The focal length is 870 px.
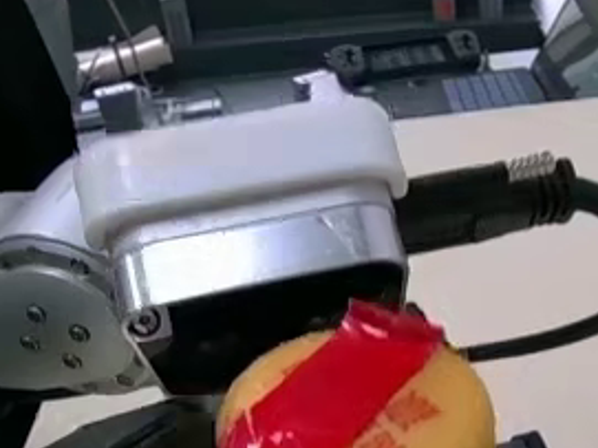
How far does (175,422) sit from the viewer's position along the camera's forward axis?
0.085 metres

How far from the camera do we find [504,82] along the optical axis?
1.077 meters

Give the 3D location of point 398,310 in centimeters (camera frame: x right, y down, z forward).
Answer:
(1.4, 1.2, 12.1)

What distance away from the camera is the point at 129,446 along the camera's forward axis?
79 millimetres

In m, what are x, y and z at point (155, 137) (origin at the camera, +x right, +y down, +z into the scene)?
(-0.019, -0.011, 0.124)

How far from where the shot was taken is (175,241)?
0.381ft

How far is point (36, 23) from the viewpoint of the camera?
851mm

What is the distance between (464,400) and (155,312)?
0.146 ft

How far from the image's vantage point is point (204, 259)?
0.374 ft

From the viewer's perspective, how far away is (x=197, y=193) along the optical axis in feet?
0.386

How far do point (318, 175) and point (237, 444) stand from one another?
0.045m

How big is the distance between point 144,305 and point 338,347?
0.030 metres

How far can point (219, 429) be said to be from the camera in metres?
0.088

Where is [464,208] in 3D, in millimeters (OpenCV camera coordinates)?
(26, -2, 136)

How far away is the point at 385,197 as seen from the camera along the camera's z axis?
12.1 centimetres
